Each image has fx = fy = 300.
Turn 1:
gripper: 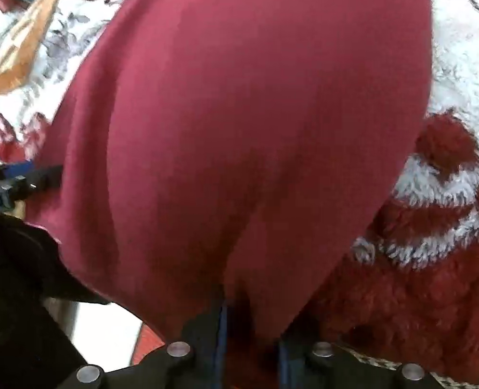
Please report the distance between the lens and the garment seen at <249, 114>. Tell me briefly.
The depth is 12.7 cm.
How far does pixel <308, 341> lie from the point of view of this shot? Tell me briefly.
Around 8.2 cm.
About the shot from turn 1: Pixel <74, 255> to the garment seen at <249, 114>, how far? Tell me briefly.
Just about 14.3 cm.
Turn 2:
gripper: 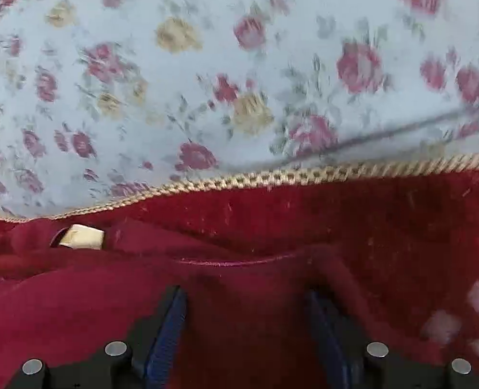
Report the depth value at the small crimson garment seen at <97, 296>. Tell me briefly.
I'd estimate 13.1 cm.
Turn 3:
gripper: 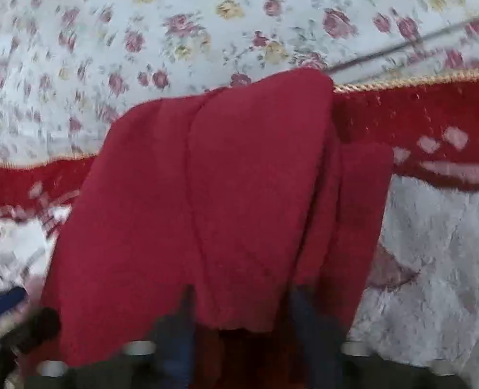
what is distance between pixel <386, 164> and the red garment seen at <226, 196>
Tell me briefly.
10.4 cm or so.
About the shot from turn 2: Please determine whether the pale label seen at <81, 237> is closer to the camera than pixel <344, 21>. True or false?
False
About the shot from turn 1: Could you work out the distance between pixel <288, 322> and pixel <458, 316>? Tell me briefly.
Around 6.4 cm.
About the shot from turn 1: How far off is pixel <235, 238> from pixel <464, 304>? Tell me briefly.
About 9.8 cm.
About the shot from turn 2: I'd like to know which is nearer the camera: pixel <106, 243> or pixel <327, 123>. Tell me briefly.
Pixel <327, 123>, I think.
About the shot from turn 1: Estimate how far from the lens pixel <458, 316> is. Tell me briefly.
I'd say 7.8 cm.
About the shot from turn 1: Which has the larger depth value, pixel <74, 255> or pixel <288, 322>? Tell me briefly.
Pixel <74, 255> is further away.
